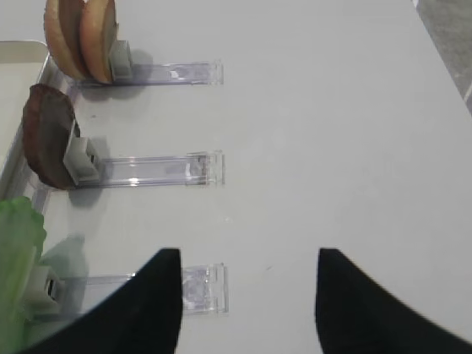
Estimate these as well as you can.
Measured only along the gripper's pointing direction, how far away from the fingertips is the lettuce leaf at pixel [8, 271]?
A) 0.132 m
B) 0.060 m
A) 0.132 m
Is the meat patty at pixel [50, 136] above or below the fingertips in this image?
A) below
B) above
B) above
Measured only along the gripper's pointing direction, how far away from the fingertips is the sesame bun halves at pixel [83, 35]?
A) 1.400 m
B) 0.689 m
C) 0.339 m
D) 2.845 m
C) 0.339 m
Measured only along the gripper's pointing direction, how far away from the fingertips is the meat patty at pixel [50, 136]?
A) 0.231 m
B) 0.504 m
A) 0.231 m
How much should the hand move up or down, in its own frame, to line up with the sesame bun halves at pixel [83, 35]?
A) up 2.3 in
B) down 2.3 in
A) up 2.3 in
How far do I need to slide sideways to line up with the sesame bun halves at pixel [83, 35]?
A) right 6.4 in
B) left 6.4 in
B) left 6.4 in
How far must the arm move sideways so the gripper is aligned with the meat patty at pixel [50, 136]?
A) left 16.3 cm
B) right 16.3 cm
A) left 16.3 cm
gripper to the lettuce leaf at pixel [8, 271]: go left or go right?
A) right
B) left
B) left
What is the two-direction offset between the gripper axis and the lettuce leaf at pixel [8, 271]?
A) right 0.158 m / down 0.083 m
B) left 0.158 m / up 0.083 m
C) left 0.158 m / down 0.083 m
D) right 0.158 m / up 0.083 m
C) left 0.158 m / down 0.083 m
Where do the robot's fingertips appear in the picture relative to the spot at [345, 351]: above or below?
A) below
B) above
B) above
